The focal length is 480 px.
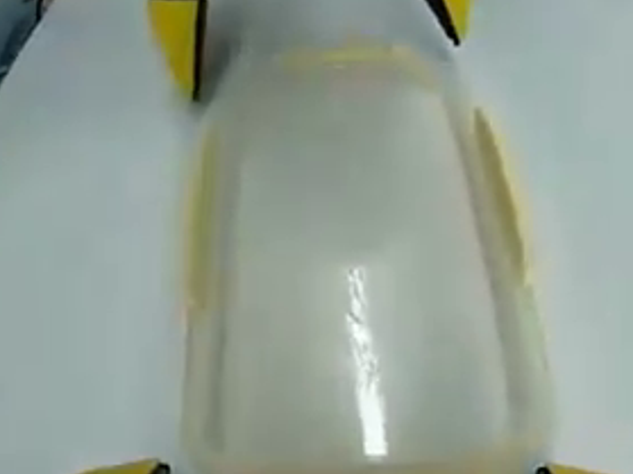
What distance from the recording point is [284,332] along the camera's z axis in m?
0.15

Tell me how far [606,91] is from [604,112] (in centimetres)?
1.8

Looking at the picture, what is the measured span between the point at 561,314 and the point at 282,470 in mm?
104

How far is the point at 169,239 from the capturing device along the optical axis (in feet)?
0.58

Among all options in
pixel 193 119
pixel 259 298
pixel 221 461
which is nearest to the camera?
pixel 221 461

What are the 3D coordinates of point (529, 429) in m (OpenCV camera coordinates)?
(0.064, 0.059, 0.127)

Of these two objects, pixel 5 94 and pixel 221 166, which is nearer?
pixel 221 166

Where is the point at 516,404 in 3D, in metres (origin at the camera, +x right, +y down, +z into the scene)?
(0.061, 0.052, 0.132)

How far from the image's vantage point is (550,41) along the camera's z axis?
227 mm

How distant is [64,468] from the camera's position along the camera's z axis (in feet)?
0.43

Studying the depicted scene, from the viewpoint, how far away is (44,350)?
156 millimetres

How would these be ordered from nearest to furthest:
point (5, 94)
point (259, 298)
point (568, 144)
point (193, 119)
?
point (259, 298) < point (568, 144) < point (193, 119) < point (5, 94)

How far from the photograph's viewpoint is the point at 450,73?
0.21 m

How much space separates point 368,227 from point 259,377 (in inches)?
2.58

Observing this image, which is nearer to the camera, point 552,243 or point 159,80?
point 552,243

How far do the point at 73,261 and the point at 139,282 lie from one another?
3.4 cm

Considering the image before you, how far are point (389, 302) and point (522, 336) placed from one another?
0.05m

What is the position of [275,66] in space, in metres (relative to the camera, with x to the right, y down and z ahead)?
(-0.021, -0.084, 0.226)

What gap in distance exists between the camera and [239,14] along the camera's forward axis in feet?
0.85

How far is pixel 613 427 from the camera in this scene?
0.404ft

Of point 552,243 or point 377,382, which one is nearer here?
point 377,382

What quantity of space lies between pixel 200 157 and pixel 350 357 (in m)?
0.11

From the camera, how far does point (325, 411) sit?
138mm
